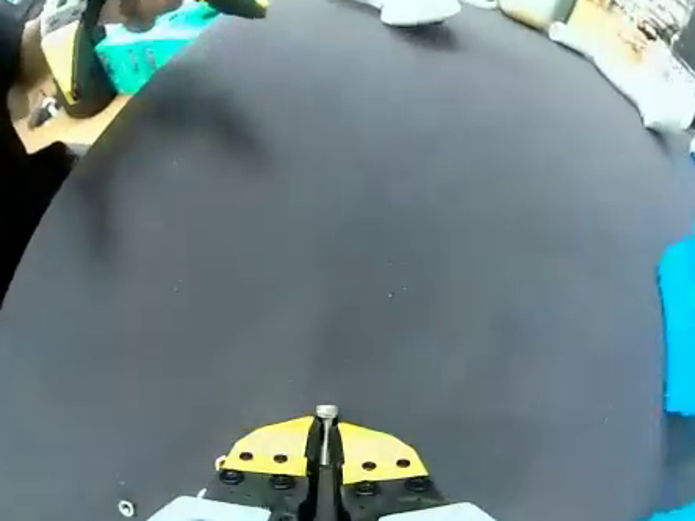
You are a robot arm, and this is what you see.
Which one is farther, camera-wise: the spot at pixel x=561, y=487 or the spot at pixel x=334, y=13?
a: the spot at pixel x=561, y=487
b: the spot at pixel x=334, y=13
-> b
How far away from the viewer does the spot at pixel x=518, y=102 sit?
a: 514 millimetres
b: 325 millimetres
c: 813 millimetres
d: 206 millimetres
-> d
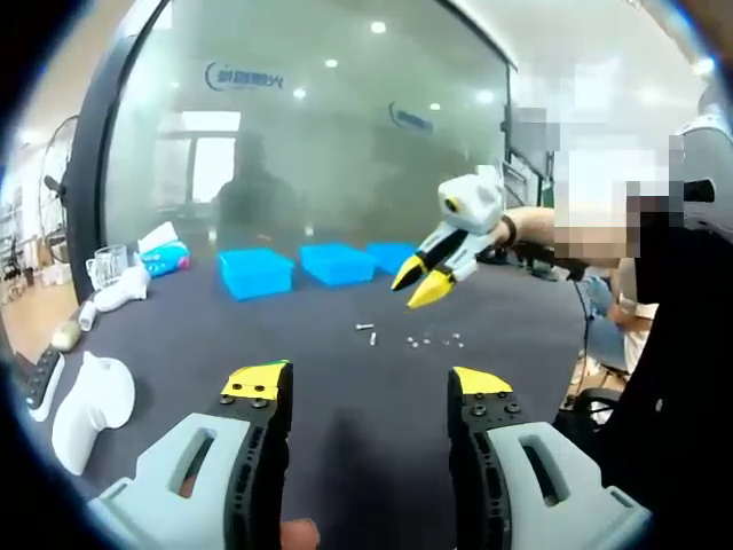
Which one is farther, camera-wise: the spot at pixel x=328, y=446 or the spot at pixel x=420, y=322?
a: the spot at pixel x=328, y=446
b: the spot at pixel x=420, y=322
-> b
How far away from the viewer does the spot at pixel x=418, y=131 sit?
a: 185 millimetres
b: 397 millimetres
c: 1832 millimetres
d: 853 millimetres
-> d
